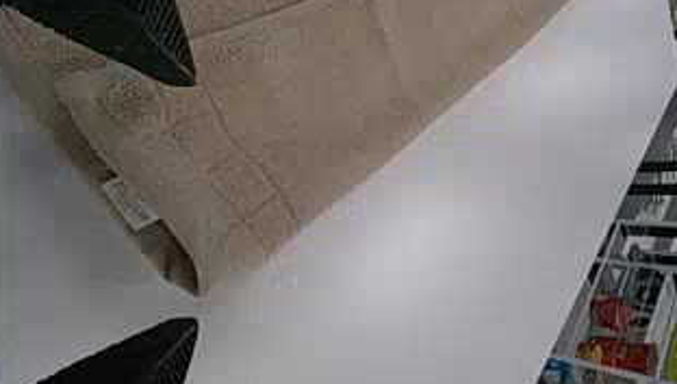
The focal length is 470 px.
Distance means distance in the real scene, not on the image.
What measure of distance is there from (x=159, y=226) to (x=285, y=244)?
0.078 meters

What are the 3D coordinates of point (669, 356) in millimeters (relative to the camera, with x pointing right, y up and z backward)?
(1033, -516, -1363)

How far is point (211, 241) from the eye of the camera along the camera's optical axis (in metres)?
0.253

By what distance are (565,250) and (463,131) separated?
25.0 centimetres

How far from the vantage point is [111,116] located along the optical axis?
0.229 meters

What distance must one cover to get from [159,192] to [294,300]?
11.3cm

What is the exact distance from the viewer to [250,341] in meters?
0.286

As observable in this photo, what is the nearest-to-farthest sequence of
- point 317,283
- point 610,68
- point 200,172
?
1. point 200,172
2. point 317,283
3. point 610,68

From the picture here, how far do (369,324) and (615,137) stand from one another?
1.757 feet

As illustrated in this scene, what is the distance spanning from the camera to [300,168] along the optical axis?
30.8 centimetres

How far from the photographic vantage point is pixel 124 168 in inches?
9.04

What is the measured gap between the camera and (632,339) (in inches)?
61.06

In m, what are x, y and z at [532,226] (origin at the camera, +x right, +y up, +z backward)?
(0.216, -0.039, -0.505)

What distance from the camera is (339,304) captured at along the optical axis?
32.9 centimetres

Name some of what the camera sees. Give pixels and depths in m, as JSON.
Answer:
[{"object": "brown towel", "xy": [296, 94], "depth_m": 0.306}, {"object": "small white label", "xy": [133, 202], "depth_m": 0.239}]

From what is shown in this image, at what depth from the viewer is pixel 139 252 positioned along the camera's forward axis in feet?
0.811

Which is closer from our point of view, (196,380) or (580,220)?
(196,380)

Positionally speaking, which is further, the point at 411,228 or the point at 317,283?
the point at 411,228
